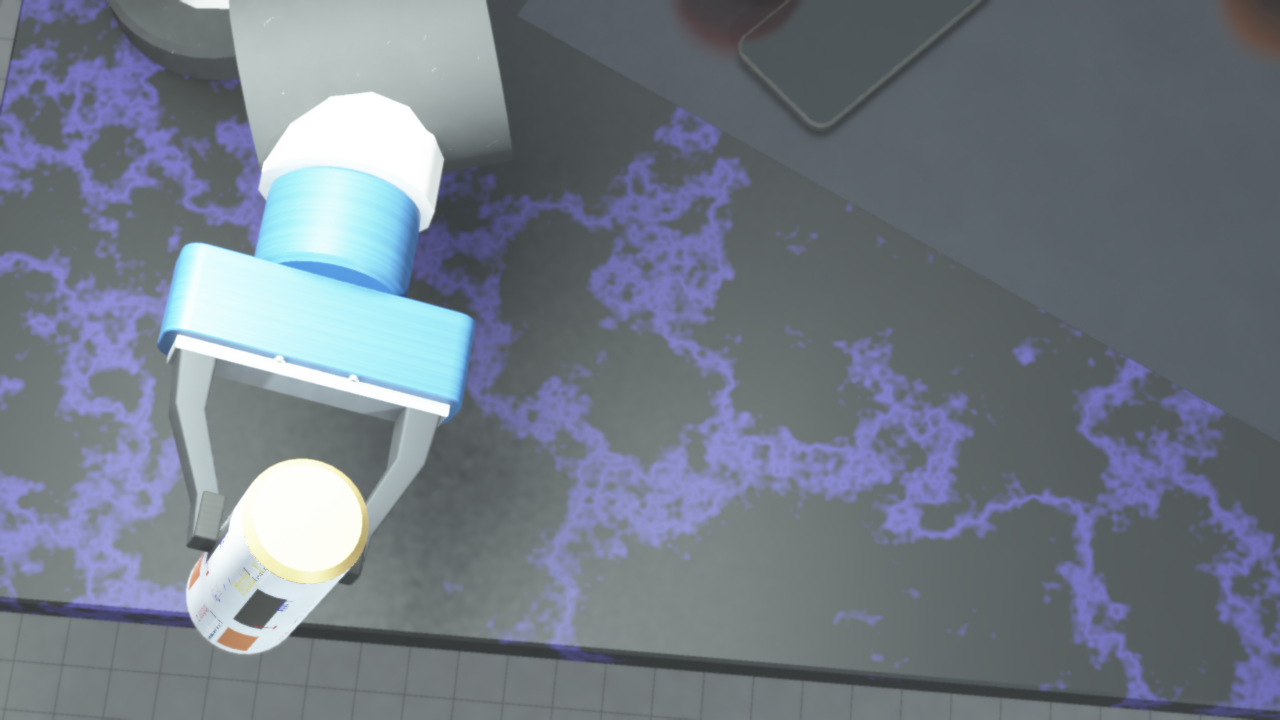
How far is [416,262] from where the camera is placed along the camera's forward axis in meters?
1.337

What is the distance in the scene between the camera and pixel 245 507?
97.0 centimetres

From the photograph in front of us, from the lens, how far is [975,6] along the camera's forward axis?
4.545 feet

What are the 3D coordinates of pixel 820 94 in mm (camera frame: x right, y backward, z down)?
(103, -1362, -152)

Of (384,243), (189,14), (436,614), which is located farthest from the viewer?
(189,14)

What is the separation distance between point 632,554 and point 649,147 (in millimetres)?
241

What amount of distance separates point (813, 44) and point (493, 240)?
21.8 centimetres

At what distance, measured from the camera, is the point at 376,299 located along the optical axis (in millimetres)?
1073

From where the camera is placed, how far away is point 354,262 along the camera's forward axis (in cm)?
105.7

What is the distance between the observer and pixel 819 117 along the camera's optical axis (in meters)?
1.357

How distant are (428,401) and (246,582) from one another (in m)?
0.129

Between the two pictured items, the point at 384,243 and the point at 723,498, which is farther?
the point at 723,498

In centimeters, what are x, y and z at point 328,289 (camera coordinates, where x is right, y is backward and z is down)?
(-14.0, -106.6, -3.2)

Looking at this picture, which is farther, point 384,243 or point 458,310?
point 458,310

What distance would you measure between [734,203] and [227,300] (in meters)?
0.387

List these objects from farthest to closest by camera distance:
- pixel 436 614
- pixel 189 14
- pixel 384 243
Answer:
1. pixel 189 14
2. pixel 436 614
3. pixel 384 243

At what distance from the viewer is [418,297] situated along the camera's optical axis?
133.0cm

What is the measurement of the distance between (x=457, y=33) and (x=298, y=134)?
8.5cm

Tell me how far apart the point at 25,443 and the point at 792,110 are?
1.535 ft

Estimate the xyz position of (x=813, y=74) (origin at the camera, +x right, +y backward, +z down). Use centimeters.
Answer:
(10.0, -136.7, -16.4)

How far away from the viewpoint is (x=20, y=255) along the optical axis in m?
1.340

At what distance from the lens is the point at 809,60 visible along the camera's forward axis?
1370 millimetres
